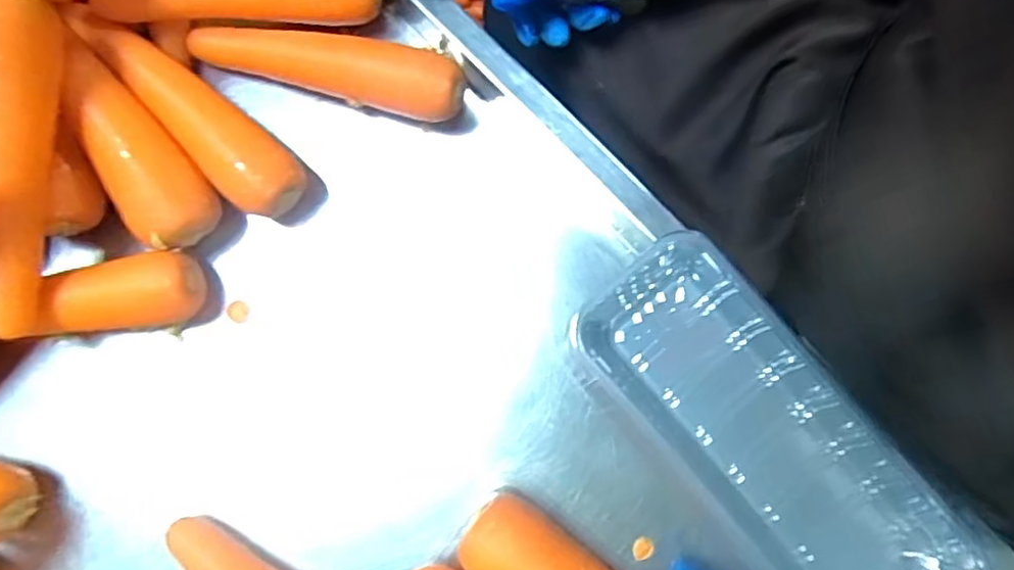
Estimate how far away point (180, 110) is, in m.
0.409
